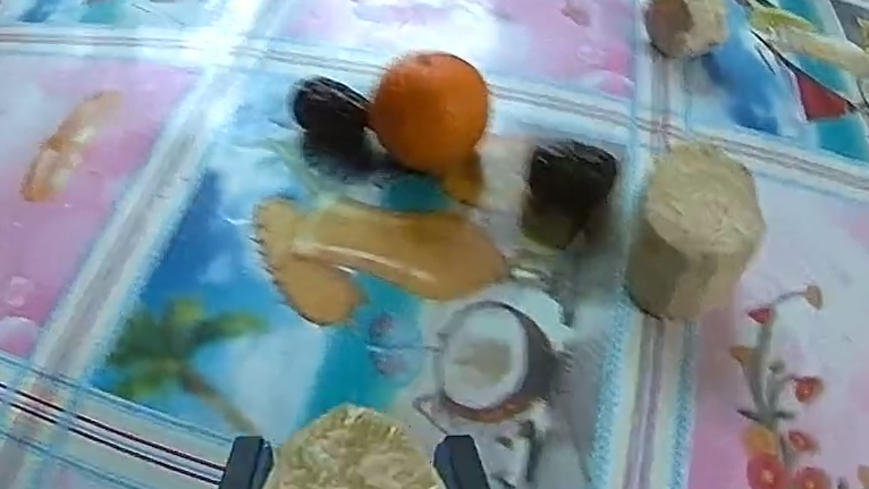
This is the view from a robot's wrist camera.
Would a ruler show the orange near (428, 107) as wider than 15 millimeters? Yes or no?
yes
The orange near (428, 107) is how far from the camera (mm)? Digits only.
186
